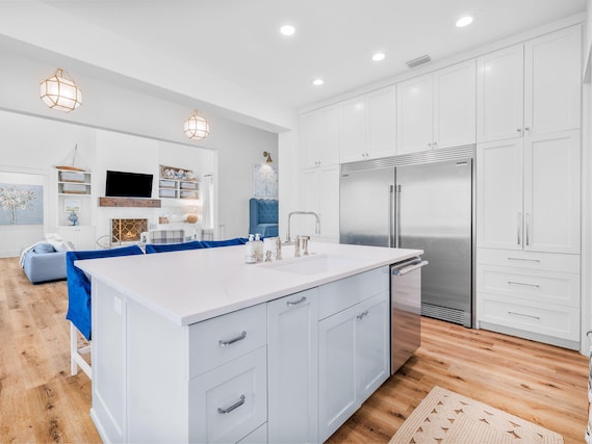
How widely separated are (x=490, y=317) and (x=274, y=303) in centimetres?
275

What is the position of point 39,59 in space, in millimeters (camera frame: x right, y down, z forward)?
(-2136, -1348, 2370)

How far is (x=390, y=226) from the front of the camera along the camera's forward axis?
3533 millimetres

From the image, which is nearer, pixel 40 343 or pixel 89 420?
pixel 89 420

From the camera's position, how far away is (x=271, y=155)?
25.0ft

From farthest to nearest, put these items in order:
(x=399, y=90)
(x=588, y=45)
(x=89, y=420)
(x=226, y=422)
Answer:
1. (x=399, y=90)
2. (x=588, y=45)
3. (x=89, y=420)
4. (x=226, y=422)

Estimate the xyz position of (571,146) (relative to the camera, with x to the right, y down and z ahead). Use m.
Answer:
(2.23, -0.62, 2.54)

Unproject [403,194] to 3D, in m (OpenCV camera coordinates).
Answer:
(1.20, -0.31, 3.44)

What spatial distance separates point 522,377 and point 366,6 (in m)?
2.95

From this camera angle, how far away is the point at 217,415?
93cm

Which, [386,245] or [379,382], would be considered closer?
[379,382]

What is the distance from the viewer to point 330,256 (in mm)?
2271

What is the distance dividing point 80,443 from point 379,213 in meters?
3.25

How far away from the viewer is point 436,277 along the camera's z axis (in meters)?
3.23

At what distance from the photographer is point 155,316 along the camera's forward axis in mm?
988

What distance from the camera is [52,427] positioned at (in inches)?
60.6

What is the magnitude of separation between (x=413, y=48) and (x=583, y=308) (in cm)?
270

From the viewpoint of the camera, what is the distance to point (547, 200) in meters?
2.66

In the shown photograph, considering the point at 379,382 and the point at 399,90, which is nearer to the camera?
the point at 379,382

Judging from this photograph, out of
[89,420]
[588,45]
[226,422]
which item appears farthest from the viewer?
[588,45]

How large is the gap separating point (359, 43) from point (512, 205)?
206 centimetres

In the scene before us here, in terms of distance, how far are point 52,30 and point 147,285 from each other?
244 cm

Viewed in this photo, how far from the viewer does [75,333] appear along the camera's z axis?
6.82 feet
